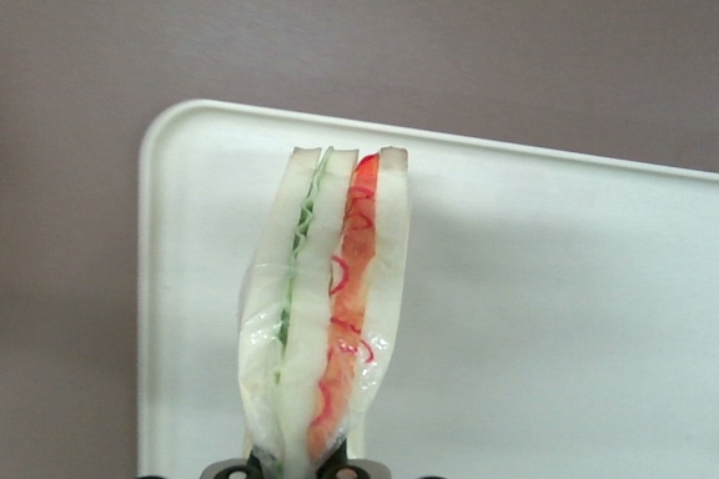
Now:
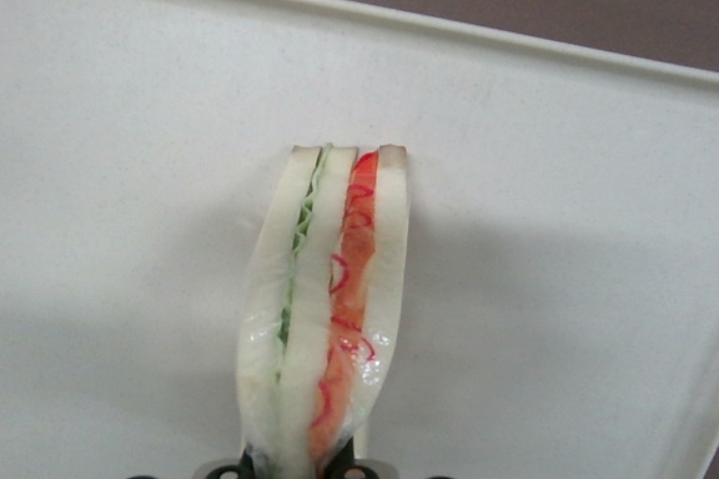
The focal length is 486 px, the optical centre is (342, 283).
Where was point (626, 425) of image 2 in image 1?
[698, 444]
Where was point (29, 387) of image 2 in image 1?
[225, 417]
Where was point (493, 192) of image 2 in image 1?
[595, 267]
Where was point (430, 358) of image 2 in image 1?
[539, 392]
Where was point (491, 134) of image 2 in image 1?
[594, 224]
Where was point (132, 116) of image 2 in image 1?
hidden
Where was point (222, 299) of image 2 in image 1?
hidden
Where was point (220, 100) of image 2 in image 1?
hidden
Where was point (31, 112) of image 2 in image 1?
[247, 217]
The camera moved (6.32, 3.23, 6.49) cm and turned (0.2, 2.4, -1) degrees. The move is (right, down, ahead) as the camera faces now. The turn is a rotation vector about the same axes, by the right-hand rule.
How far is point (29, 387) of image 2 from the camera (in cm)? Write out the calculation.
Match in image 1: (225, 417)
Lens distortion: small
With the camera's turn undone = (225, 417) rotated by (-0.2, -2.4, 1) degrees = (201, 418)
Parallax in x = 201 − 29 = 172 px
Pixels from centre = 201 − 342 = -141 px
Depth = (focal length × move right − pixels from centre × move ahead) ÷ parallax = (486 × 6.32 − (-141) × 6.49) ÷ 172 = (3071.52 − (-915.09)) ÷ 172 = 3986.61 ÷ 172 = 23.2 cm
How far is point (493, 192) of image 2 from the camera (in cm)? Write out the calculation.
Match in image 1: (595, 267)
Lens distortion: small
With the camera's turn undone = (595, 267) rotated by (-0.2, -2.4, 1) degrees = (570, 273)
Parallax in y = 273 − 192 = 81 px
Pixels from centre = 273 − 283 = -10 px
Depth = (focal length × move down − pixels from centre × move ahead) ÷ parallax = (486 × 3.23 − (-10) × 6.49) ÷ 81 = (1569.78 − (-64.9)) ÷ 81 = 1634.68 ÷ 81 = 20.2 cm
